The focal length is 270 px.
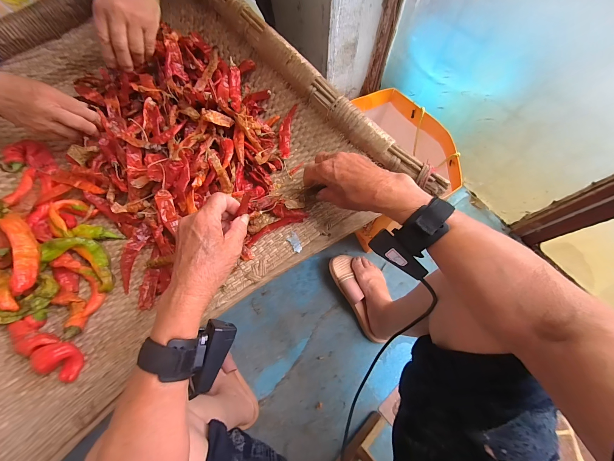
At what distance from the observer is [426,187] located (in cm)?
37.9

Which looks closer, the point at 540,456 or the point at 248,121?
the point at 540,456

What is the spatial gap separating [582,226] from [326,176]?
2.472 ft

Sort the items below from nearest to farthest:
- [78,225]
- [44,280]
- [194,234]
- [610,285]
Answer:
[194,234], [44,280], [78,225], [610,285]

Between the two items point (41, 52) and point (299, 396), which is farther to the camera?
point (299, 396)

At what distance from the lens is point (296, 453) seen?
0.638 meters

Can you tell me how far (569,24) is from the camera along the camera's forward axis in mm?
475

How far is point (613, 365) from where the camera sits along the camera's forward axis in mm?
177

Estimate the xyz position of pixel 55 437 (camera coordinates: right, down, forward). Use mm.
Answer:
(-273, 224, 289)

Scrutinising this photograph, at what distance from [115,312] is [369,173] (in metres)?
0.385

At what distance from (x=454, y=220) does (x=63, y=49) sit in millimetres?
686

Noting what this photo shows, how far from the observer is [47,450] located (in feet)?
0.933

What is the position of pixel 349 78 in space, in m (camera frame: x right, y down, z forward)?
(0.129, -0.465, 0.817)

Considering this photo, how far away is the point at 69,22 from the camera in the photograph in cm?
45.0

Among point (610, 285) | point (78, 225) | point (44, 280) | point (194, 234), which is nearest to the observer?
point (194, 234)

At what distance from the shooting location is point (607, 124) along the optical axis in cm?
49.8

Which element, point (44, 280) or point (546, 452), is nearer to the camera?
point (546, 452)

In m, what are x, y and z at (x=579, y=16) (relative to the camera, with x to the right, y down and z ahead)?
(0.469, -0.368, 0.460)

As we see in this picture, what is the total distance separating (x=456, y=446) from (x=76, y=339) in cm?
48.7

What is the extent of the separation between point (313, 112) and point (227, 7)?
22.6 centimetres

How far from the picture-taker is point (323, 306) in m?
0.735

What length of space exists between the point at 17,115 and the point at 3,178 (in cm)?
13.9

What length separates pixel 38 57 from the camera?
1.492 feet
